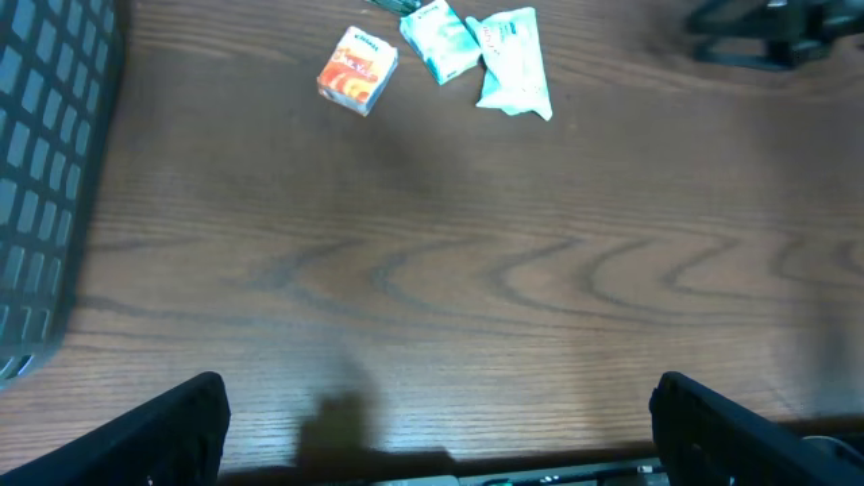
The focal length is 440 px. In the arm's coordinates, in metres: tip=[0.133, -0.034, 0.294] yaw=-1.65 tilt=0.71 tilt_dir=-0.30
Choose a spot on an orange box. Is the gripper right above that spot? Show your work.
Orange box: pixel (365, 60)
Going straight down, the gripper lands at: (366, 361)
Gap right in the image ≈ -0.016 m
Gap up in the image ≈ 0.282 m
Image right, in the arm's axes = (cos(yaw), sin(yaw)) = (cos(-1.65), sin(-1.65)) = (-0.079, -0.997)
Image up, in the arm's axes = (-sin(yaw), cos(yaw)) = (0.997, -0.079)
Move = gap right · image right + gap up · image up = -0.016 · (-0.079, -0.997) + 0.282 · (0.997, -0.079) = (0.282, -0.006) m
Goal = tip + move = (0.133, -0.034) + (0.282, -0.006) = (0.415, -0.040) m
Length of the move = √(0.282² + (-0.006)²) = 0.282 m
Lined up (within 0.02 m)? 0.282 ≥ 0.02, so no
